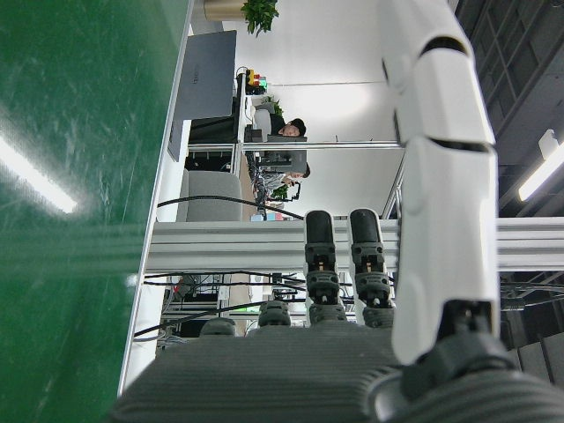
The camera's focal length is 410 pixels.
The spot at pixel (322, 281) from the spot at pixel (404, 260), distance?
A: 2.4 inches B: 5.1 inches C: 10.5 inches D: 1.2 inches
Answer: B: 5.1 inches
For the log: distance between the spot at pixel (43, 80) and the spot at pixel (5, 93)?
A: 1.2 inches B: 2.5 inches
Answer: A: 1.2 inches
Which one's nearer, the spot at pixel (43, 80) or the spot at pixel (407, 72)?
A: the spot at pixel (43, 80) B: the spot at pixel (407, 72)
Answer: B: the spot at pixel (407, 72)
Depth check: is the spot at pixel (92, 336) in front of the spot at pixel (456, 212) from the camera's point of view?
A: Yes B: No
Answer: B: No
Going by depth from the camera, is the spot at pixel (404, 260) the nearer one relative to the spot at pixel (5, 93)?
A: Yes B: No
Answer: A: Yes
